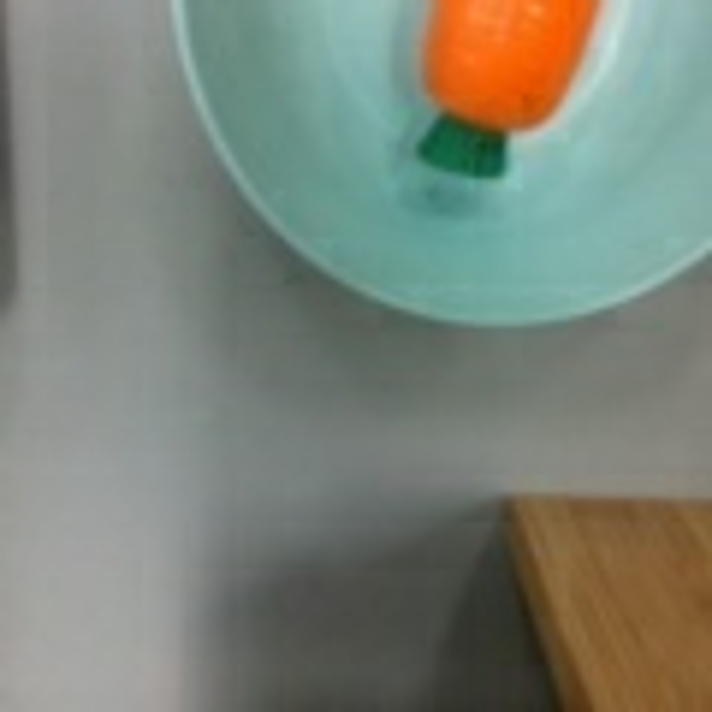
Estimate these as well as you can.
Which is more close to camera, the carrot located at x=507, y=50 or the wooden board located at x=625, y=596?
Answer: The nearer one is the carrot.
Which is more close to camera, the spot at x=145, y=620 or the spot at x=2, y=293?
Answer: The nearer one is the spot at x=2, y=293.
Which is more close to camera, the spot at x=358, y=38 or the spot at x=554, y=400?
Answer: The nearer one is the spot at x=358, y=38.
Which is more close to camera, the spot at x=186, y=602 or the bowl located at x=341, y=222?
Answer: The nearer one is the bowl located at x=341, y=222.
